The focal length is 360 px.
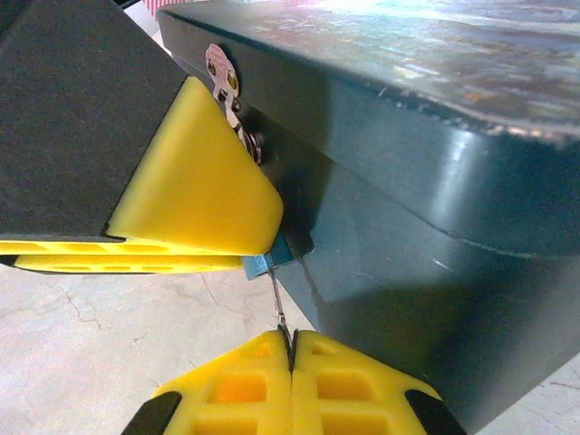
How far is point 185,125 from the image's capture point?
6.8cm

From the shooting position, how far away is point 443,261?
2.05 inches

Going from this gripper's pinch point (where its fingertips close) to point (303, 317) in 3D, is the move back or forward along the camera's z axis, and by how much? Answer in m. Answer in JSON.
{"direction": "forward", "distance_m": 0.076}

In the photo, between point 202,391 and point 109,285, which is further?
point 109,285

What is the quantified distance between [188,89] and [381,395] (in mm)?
68

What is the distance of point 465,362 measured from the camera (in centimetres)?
6.1

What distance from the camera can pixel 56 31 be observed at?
0.062 m

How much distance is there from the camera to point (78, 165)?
6.0cm

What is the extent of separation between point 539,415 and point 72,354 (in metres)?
0.242

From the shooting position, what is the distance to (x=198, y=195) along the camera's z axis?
0.071 m

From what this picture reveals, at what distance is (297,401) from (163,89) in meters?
0.062

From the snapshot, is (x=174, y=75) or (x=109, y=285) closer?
(x=174, y=75)

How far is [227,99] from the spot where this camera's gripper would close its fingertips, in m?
0.073

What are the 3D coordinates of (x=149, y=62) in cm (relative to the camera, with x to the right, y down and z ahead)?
(-2.6, -3.0, 6.8)

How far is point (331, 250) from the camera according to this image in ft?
0.273

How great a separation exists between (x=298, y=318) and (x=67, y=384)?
0.148 metres

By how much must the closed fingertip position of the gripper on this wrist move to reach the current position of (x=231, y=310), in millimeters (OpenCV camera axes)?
(-31, 14, 98)

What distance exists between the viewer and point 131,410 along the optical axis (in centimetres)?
17.7

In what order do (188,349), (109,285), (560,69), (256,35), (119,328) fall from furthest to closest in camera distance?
(109,285) > (119,328) > (188,349) > (256,35) > (560,69)

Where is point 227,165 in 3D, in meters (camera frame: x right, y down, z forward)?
(-0.012, -0.011, 0.076)

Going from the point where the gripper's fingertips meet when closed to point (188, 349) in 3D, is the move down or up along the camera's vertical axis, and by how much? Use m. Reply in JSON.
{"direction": "down", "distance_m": 0.034}

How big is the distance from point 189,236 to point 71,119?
2.9cm

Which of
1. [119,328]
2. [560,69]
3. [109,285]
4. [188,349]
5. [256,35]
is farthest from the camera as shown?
[109,285]

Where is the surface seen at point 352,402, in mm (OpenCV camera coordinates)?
(11, 31, 61)

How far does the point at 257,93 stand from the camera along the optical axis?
3.26 inches

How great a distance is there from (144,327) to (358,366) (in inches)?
6.78

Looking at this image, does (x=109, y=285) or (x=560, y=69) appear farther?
(x=109, y=285)
